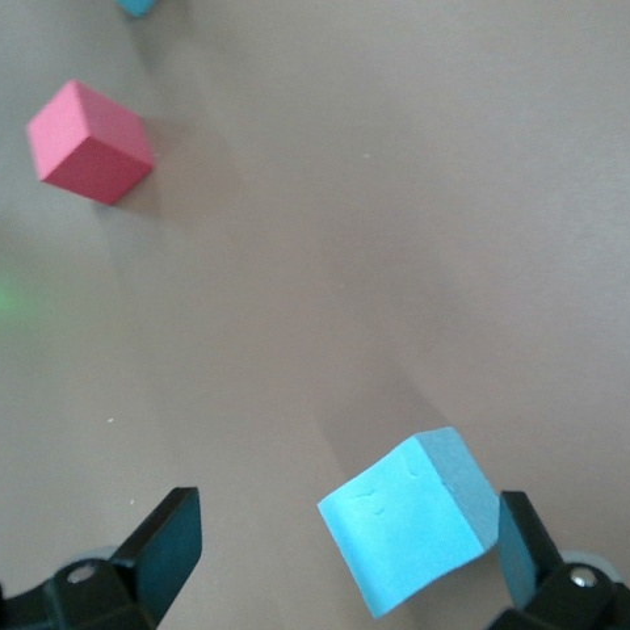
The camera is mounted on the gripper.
Query: how far up or down should you move the gripper, in its own frame, to line up on the block located at column 91, row 150, in millimeters? Roughly is fine.
Result: 160 up
Query: Please report the left/right offset of the block located at column 91, row 150 from the gripper. [millimeters] Roughly is fine.
Result: 212 left
Query: Estimate how much forward motion is left before the fingertips come level with the block located at column 91, row 150. [millimeters] Roughly is fine. Digits only.
Result: 240
